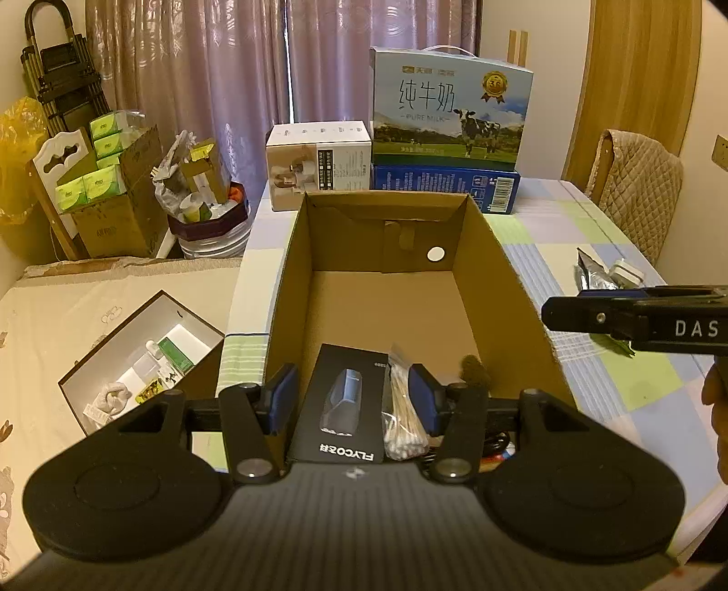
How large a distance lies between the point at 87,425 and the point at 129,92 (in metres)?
1.585

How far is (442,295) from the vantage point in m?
0.451

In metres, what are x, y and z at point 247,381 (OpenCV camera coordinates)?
(-0.119, 0.103, 0.354)

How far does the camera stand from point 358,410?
0.280m

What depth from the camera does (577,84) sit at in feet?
2.017

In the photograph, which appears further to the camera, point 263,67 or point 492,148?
point 263,67

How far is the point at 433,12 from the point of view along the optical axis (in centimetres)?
107.0

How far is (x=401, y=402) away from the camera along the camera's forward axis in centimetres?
26.7

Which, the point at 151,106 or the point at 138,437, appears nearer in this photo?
the point at 138,437

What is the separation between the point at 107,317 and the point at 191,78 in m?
1.158

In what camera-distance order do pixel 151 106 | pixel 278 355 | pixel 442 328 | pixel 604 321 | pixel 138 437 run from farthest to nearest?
pixel 151 106
pixel 442 328
pixel 278 355
pixel 604 321
pixel 138 437

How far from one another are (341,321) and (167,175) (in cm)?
88.8

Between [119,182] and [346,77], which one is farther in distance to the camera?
[346,77]

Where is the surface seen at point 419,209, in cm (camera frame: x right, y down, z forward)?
(8.1, -9.8, 41.2)

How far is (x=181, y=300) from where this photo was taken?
0.815 m

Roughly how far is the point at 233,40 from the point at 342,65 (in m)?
0.511

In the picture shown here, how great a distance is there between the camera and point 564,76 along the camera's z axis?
65.5cm

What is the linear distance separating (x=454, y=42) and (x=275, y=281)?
1348 millimetres

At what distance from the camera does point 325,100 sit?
4.503 feet

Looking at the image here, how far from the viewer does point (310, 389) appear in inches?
11.69

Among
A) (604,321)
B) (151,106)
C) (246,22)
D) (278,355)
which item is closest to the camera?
(604,321)

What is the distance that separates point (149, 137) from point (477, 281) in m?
1.211

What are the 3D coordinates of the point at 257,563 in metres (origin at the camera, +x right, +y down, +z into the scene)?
(-0.014, 0.041, 0.036)
